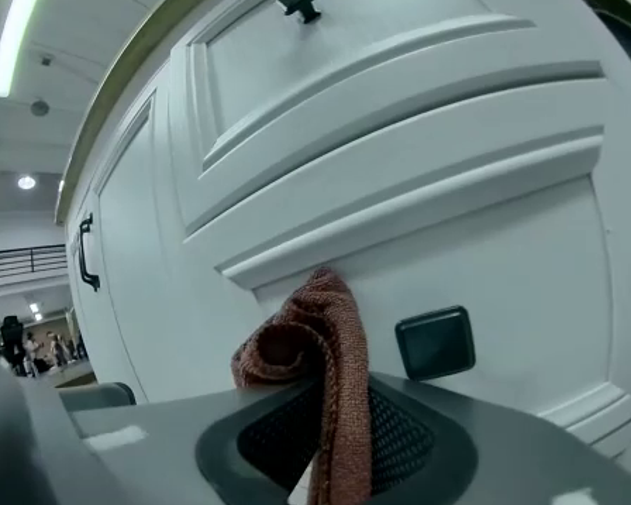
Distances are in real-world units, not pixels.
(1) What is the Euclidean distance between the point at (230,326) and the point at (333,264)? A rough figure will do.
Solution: Roughly 8 cm.
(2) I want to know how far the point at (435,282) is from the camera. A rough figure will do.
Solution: The camera is 9 cm from the point at (435,282).
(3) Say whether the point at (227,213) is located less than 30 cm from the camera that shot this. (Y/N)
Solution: Y
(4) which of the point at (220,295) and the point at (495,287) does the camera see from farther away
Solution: The point at (220,295) is farther.
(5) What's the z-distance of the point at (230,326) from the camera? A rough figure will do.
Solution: 13 cm.
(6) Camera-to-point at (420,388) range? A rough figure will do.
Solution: Looks like 7 cm.
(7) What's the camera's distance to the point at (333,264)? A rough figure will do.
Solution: Maybe 11 cm.
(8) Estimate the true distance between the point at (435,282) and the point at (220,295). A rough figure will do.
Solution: Just about 13 cm.
